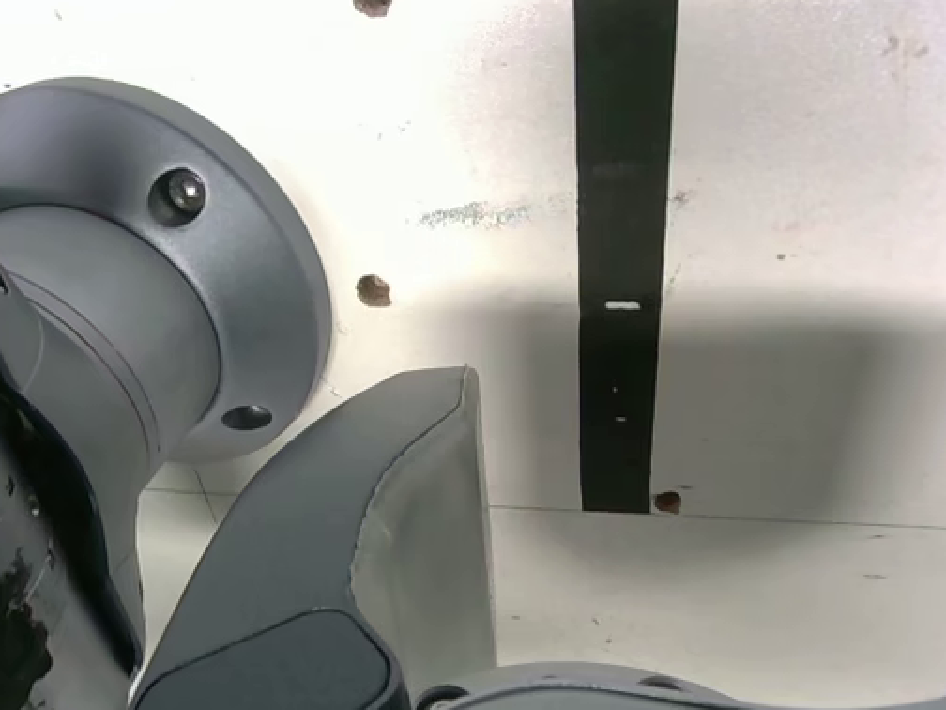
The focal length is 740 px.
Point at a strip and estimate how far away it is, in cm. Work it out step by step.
Position in the image: (622, 254)
Edge pixels: (579, 252), (663, 252)
Apparent size = 663 − 579 = 84 px
Real size ≈ 2.0 cm
Distance from the camera = focal length × real size / apparent size = 740 × 2.0 / 84 = 17.6 cm
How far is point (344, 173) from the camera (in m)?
0.17
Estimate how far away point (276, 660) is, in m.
0.07
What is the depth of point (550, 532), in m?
0.23
